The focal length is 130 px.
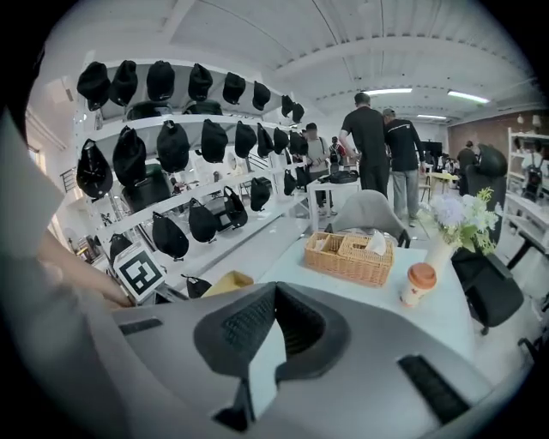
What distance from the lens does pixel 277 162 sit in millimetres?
1922

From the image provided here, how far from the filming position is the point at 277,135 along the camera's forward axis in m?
1.061

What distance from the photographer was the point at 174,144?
1.435 ft

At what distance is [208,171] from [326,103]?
4689 mm

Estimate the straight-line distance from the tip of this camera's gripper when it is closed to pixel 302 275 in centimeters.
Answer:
40.8

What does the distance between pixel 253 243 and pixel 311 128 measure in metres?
2.002

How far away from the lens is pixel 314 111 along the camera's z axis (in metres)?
3.621

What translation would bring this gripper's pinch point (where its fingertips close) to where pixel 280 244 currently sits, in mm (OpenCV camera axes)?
(56, 251, 1422)

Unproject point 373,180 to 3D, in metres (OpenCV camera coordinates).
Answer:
(1.167, -0.471, 1.319)

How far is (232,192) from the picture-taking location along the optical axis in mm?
785

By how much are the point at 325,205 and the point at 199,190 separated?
2.393m

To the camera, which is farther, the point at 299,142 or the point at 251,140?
the point at 299,142

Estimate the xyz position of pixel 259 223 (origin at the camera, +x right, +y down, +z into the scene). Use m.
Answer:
(-0.142, 0.032, 1.051)

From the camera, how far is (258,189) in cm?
91.7

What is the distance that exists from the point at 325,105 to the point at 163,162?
16.368 feet

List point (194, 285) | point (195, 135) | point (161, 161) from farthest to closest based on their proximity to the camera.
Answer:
1. point (195, 135)
2. point (194, 285)
3. point (161, 161)

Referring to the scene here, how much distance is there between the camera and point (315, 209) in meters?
1.627

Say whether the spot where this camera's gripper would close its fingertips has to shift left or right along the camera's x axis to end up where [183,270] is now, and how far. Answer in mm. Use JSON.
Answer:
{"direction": "left", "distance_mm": 498}

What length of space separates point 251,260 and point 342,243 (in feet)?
3.619

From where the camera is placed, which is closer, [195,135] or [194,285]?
[194,285]

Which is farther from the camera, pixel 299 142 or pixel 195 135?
pixel 299 142

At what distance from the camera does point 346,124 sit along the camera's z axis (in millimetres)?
1175

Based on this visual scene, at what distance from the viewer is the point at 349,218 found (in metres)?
0.865

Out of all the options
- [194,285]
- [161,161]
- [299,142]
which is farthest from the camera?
[299,142]

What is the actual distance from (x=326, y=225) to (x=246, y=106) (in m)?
2.075

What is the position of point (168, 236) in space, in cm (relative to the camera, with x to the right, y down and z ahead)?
(-46.7, 7.3, 46.2)

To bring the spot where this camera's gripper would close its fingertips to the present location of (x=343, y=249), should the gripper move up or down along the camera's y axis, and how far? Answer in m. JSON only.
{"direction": "down", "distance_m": 0.051}
